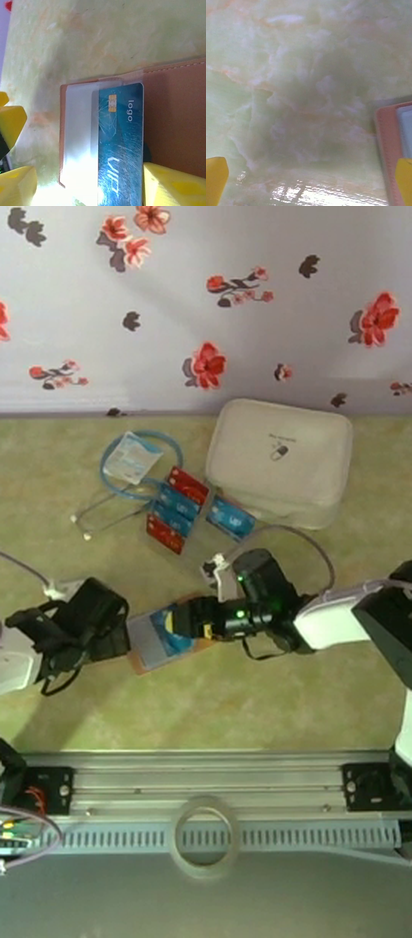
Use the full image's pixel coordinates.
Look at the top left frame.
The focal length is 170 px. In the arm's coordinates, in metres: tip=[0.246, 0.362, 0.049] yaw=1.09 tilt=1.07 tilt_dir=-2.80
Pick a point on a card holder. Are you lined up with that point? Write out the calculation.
Card holder: at (181, 117)
Where the gripper would land if lowered straight down: (111, 168)
Error right in the image ≈ 0.037 m
Error up in the image ≈ 0.027 m
Image right, in the arm's axes = (cos(yaw), sin(yaw)) = (cos(1.09), sin(1.09)) = (0.462, 0.887)
Image up, in the arm's axes = (-sin(yaw), cos(yaw)) = (-0.887, 0.462)
Move = error right * image right + error up * image up = 0.037 * (0.462, 0.887) + 0.027 * (-0.887, 0.462) = (-0.007, 0.045) m
Goal = tip + move = (0.246, 0.362) + (-0.007, 0.045) = (0.239, 0.407) m
Distance to move = sqrt((-0.007)^2 + 0.045^2) = 0.046 m
Lined up (within 0.02 m)? 0.046 >= 0.02, so no
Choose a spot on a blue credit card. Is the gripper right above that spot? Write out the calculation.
Blue credit card: at (121, 144)
Where the gripper would land if lowered straight down: (111, 168)
Error right in the image ≈ 0.010 m
Error up in the image ≈ 0.014 m
Image right, in the arm's axes = (cos(yaw), sin(yaw)) = (cos(1.09), sin(1.09)) = (0.462, 0.887)
Image up, in the arm's axes = (-sin(yaw), cos(yaw)) = (-0.887, 0.462)
Move = error right * image right + error up * image up = 0.010 * (0.462, 0.887) + 0.014 * (-0.887, 0.462) = (-0.008, 0.015) m
Goal = tip + move = (0.246, 0.362) + (-0.008, 0.015) = (0.238, 0.377) m
Distance to move = sqrt((-0.008)^2 + 0.015^2) = 0.017 m
Lined up (within 0.02 m)? 0.017 < 0.02, so yes
